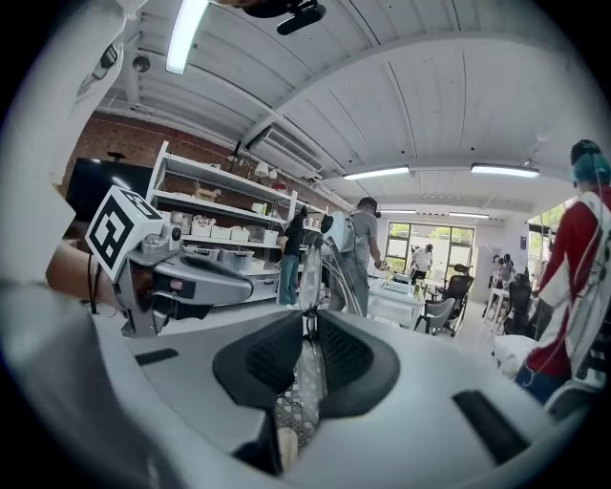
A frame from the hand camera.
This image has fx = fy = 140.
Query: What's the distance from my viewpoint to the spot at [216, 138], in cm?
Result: about 171cm
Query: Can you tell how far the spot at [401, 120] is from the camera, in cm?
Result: about 136cm
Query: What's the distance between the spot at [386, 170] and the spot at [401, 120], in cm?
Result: about 83cm
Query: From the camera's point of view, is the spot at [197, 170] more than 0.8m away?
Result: yes
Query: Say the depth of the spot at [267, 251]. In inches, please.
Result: about 110in
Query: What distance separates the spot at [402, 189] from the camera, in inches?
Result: about 130in
